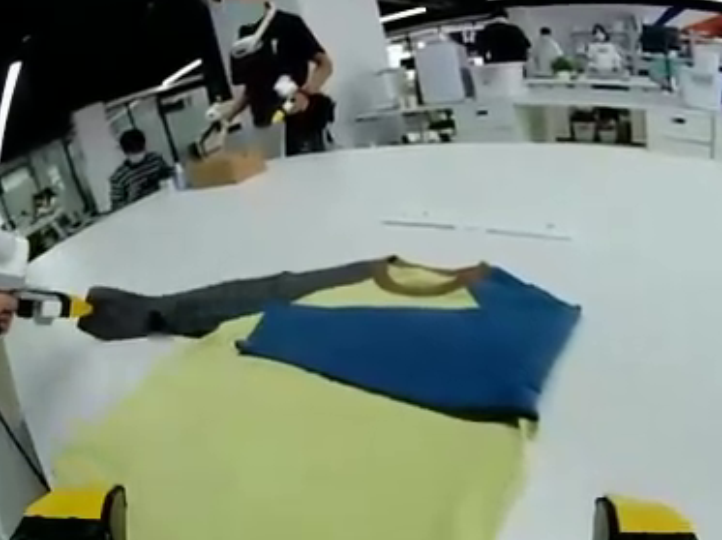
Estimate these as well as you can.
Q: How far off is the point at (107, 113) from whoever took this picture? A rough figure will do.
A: 4.45 meters
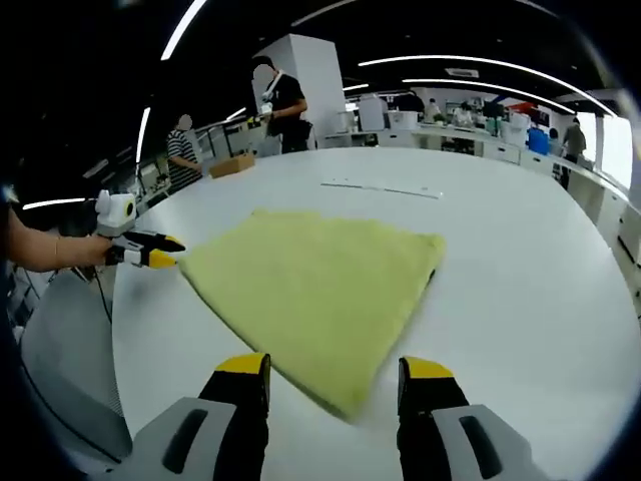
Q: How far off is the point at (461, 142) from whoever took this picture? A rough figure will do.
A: 3.40 meters
